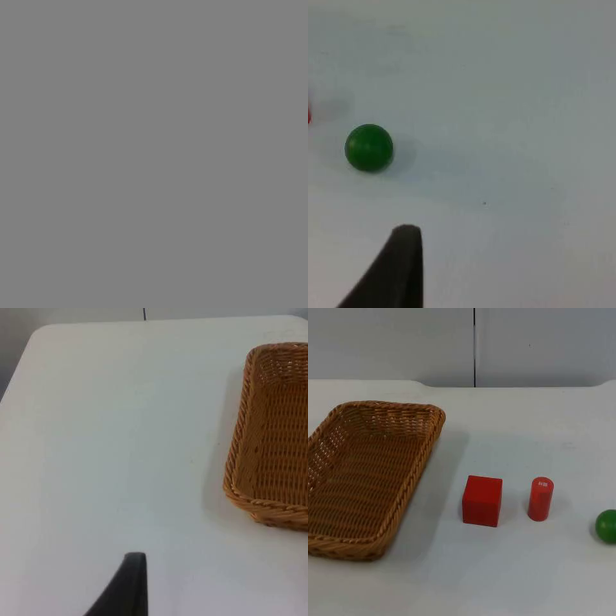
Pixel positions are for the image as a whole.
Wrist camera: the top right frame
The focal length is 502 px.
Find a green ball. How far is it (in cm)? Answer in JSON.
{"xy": [369, 147], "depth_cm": 44.7}
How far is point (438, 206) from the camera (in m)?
0.447
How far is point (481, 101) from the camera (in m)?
0.529
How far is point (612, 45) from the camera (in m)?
0.585
